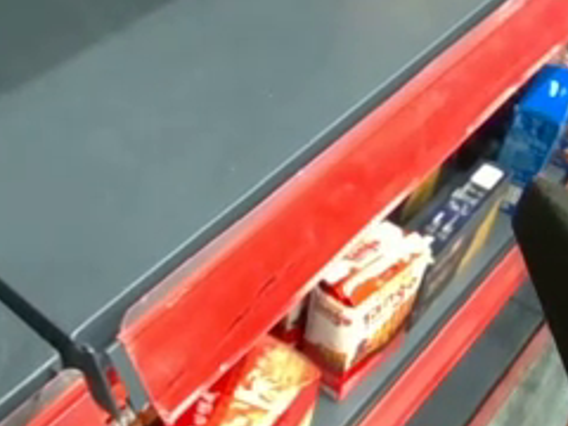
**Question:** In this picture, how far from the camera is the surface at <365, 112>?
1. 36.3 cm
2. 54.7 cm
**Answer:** 1

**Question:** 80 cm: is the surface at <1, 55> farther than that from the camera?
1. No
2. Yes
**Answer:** 1

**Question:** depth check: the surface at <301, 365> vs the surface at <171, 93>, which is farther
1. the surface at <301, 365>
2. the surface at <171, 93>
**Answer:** 1

